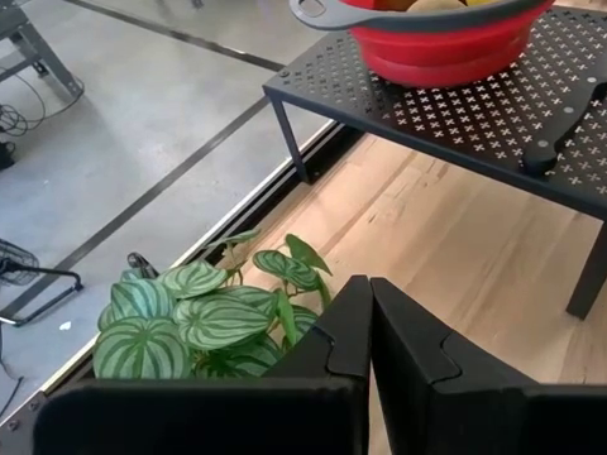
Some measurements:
Which is closer to the camera if you compare the black-handled knife at (579, 94) and pixel (14, 303)?
=> black-handled knife at (579, 94)
Say the depth of pixel (297, 49). (Unit: millimeters) Number only.
=> 2493
Which is farther from the spot the photo was taken from, pixel (70, 287) or pixel (210, 34)?
=> pixel (210, 34)
Please report the distance between the lens and pixel (570, 288). (Unit: millimeters) Number only.
=> 336
Can you tell me whether pixel (477, 166) or pixel (473, 268) is closer to the camera?
=> pixel (477, 166)
